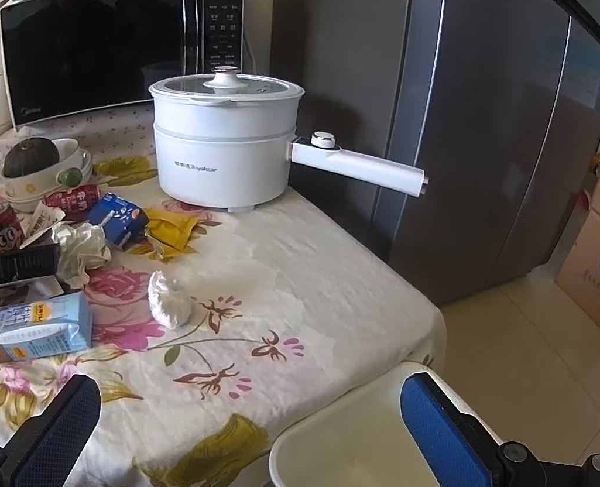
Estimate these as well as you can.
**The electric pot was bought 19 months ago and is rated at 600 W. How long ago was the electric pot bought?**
19 months ago

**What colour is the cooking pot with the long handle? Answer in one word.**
White

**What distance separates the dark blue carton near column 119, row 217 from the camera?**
425 mm

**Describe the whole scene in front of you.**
A table with a floral cloth holds a lidded electric pot, a microwave, and a cluttered group of cartons, wrappers and crumpled paper on the left. An open, pale container sits by the table's near edge, between your two gripper fingers. Behind the table is a tall grey appliance or cabinet standing on a tiled floor.

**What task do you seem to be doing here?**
I seem to be clearing rubbish from the table into a container.

